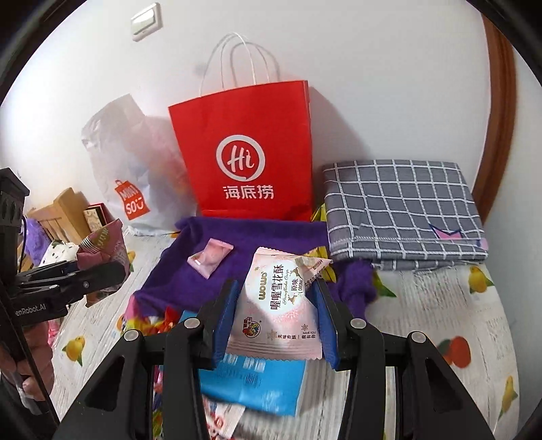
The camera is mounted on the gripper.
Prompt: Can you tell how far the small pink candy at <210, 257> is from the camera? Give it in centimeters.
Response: 34.4 centimeters

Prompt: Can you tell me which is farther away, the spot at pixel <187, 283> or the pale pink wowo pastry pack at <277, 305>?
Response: The spot at pixel <187, 283>

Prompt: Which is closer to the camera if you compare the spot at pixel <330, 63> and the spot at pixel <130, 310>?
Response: The spot at pixel <130, 310>

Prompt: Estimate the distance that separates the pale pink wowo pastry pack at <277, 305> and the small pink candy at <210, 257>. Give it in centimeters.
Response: 27.1 centimeters

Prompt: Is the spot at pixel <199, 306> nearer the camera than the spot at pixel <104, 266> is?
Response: No

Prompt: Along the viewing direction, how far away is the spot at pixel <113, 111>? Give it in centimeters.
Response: 24.8 centimeters

